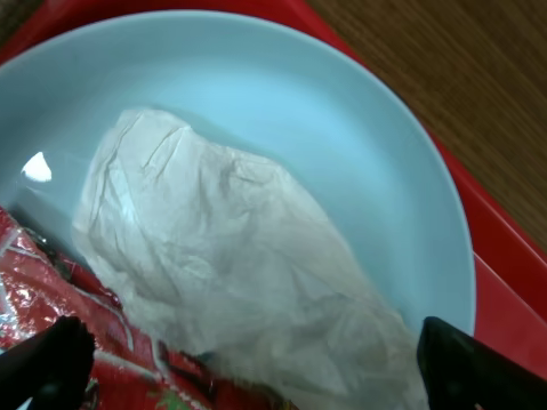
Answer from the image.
At which pixel can you see a pale blue plate, and how far away, in cm?
Answer: (346,126), 13 cm
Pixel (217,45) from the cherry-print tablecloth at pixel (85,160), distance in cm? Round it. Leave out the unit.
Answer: Not in view
Identify whichever of pixel (473,174) and the crumpled white napkin at pixel (220,251) lies farther from the camera.
Answer: pixel (473,174)
Camera distance of pixel (139,86) in cm? Round it. Leave out the unit.
Answer: 11
What distance separates pixel (385,212) from the camera in cm? Round it. Leave out the unit.
Answer: 14
